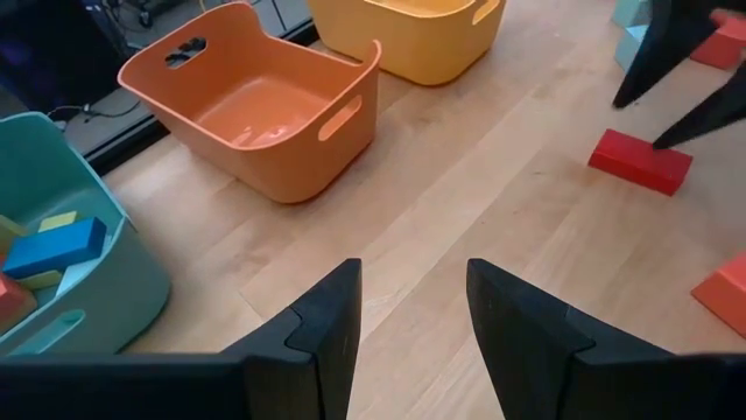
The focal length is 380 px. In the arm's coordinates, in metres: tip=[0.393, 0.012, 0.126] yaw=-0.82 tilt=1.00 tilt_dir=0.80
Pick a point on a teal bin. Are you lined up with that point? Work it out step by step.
Teal bin: at (97, 309)
Where the gripper would land if it went straight down: (410, 388)
Offset right in the picture ≈ -0.175 m
Offset up in the picture ≈ 0.032 m
Picture right, in the arm's axes = (cos(yaw), sin(yaw)) = (cos(-0.82), sin(-0.82)) = (0.682, -0.731)
Picture up, in the arm's axes = (-sin(yaw), cos(yaw)) = (0.731, 0.682)
Move = offset right * picture right + offset up * picture up = -0.175 * (0.682, -0.731) + 0.032 * (0.731, 0.682) = (-0.096, 0.150) m
Target = tip + move = (0.393, 0.012) + (-0.096, 0.150) = (0.297, 0.162) m
Length of the move = sqrt((-0.096)^2 + 0.150^2) = 0.178 m
Lined up (within 0.02 m)? 0.178 >= 0.02, so no
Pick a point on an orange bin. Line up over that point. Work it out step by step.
Orange bin: at (260, 100)
Where the gripper would land if it went straight down: (410, 388)
Offset right in the picture ≈ -0.142 m
Offset up in the picture ≈ 0.279 m
Picture right, in the arm's axes = (cos(yaw), sin(yaw)) = (cos(-0.82), sin(-0.82)) = (0.682, -0.731)
Picture up, in the arm's axes = (-sin(yaw), cos(yaw)) = (0.731, 0.682)
Move = offset right * picture right + offset up * picture up = -0.142 * (0.682, -0.731) + 0.279 * (0.731, 0.682) = (0.107, 0.294) m
Target = tip + move = (0.393, 0.012) + (0.107, 0.294) = (0.500, 0.306) m
Length of the move = sqrt(0.107^2 + 0.294^2) = 0.313 m
Lined up to begin with (within 0.02 m)? 0.313 >= 0.02, so no
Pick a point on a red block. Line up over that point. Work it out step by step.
Red block: at (625, 156)
Where the gripper would land if it went straight down: (410, 388)
Offset right in the picture ≈ 0.166 m
Offset up in the picture ≈ 0.150 m
Picture right, in the arm's axes = (cos(yaw), sin(yaw)) = (cos(-0.82), sin(-0.82)) = (0.682, -0.731)
Picture up, in the arm's axes = (-sin(yaw), cos(yaw)) = (0.731, 0.682)
Move = offset right * picture right + offset up * picture up = 0.166 * (0.682, -0.731) + 0.150 * (0.731, 0.682) = (0.223, -0.019) m
Target = tip + move = (0.393, 0.012) + (0.223, -0.019) = (0.616, -0.007) m
Length of the move = sqrt(0.223^2 + (-0.019)^2) = 0.224 m
Lined up to begin with (within 0.02 m)? 0.224 >= 0.02, so no
